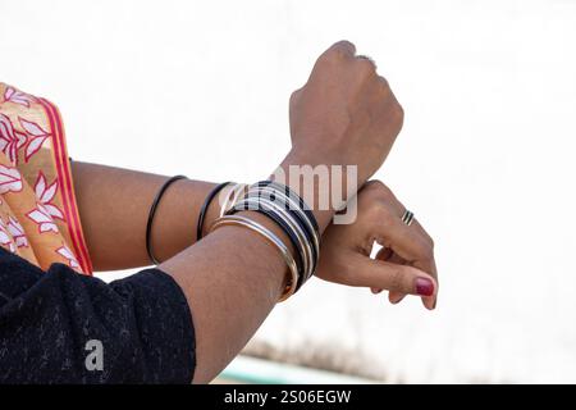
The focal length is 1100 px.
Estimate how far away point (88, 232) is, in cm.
87.9
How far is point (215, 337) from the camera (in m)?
0.609
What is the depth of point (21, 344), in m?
0.552
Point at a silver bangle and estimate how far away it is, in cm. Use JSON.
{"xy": [295, 209], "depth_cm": 69.6}
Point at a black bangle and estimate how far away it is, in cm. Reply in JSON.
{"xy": [297, 214], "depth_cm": 69.4}
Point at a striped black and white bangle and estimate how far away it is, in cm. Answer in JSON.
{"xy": [287, 221], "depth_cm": 68.2}
